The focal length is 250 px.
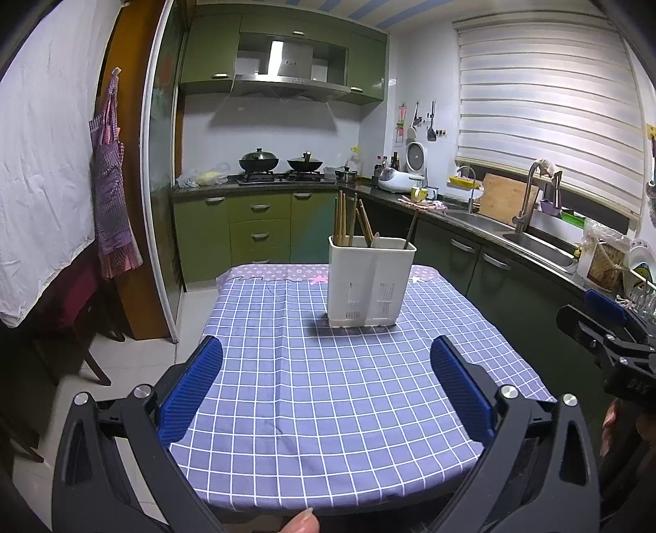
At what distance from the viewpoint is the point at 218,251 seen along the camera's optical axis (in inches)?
70.11

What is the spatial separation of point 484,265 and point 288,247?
1475 millimetres

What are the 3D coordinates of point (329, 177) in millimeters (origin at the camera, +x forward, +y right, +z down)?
(2212, 28, -833)

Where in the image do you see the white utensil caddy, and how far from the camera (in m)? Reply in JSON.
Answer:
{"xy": [370, 283], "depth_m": 0.421}

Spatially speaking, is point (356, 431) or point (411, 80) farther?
point (411, 80)

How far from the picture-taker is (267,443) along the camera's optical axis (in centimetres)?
23.8

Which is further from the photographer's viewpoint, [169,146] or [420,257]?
[169,146]

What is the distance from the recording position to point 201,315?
62.16 inches

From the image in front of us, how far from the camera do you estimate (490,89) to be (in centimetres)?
110.3

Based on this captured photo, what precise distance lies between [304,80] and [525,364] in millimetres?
2100

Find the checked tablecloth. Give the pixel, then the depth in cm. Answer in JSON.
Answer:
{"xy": [328, 410], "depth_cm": 29.4}

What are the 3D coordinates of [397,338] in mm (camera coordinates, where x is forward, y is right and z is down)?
(434, 131, 128)

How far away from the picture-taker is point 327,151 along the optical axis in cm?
230.6

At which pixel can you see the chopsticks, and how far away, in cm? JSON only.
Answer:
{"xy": [342, 219], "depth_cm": 43.4}

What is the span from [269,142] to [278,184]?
62.0cm

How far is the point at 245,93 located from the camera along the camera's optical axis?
171.8cm

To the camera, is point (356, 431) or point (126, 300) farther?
point (126, 300)

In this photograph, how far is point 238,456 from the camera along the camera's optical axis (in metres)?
0.216

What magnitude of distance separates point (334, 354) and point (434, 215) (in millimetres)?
969

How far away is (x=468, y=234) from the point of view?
3.105 ft
